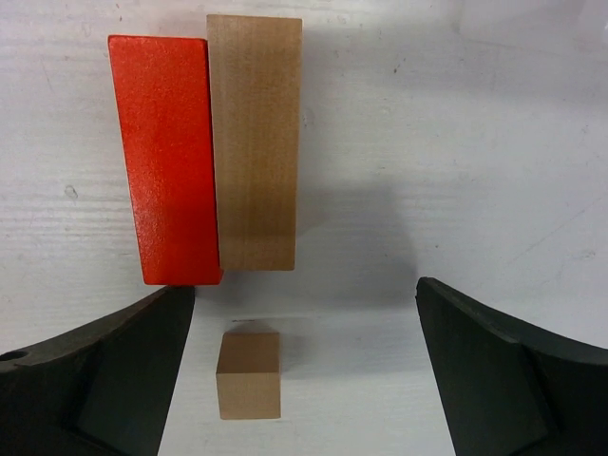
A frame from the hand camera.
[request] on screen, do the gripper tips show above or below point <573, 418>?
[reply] Above.
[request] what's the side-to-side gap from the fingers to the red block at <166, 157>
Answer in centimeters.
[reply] Left: 4.0 cm.
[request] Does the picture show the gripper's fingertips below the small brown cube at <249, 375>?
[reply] No.
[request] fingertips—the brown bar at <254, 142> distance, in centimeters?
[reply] 6.3 cm.
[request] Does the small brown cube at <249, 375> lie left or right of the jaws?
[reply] Left.
